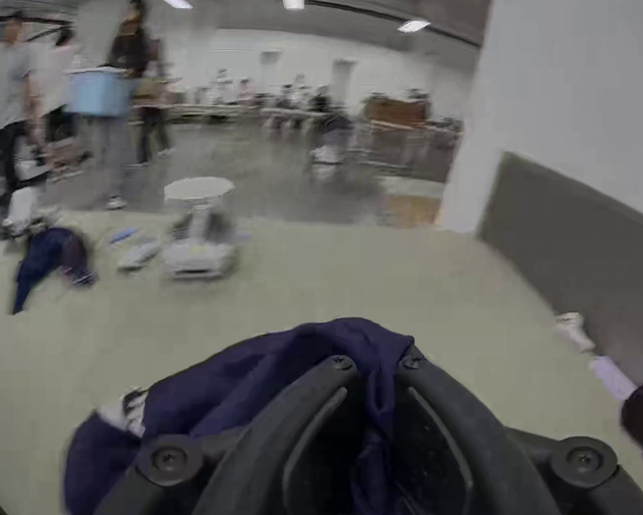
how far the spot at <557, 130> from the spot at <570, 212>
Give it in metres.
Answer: About 0.329 metres
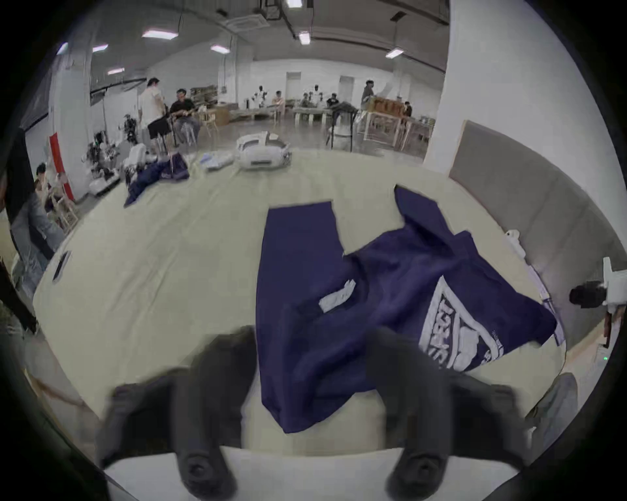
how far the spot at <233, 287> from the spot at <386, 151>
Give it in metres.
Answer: About 3.951 metres
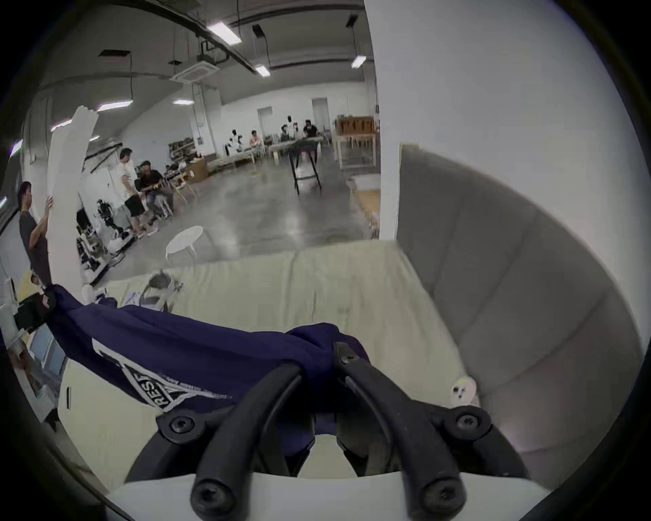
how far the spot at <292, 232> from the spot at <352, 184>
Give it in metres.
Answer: About 1.378 metres
